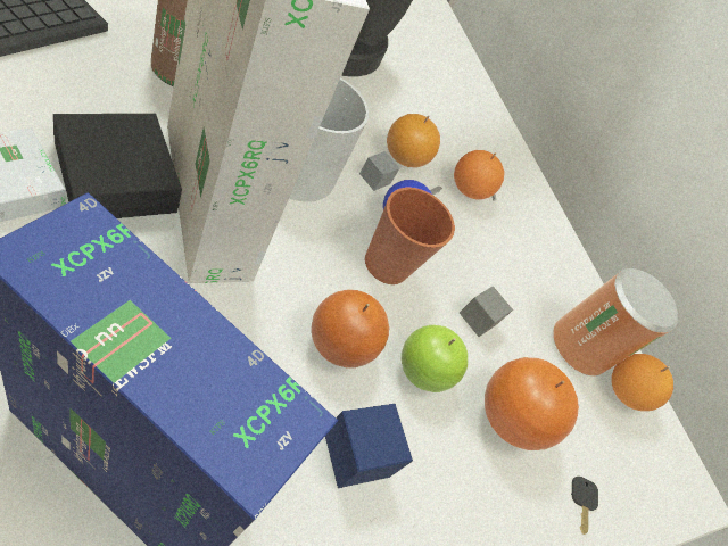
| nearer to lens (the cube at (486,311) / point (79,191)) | Point (79,191) |
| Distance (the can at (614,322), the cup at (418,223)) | 217 millimeters |
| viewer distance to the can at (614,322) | 582 millimeters |
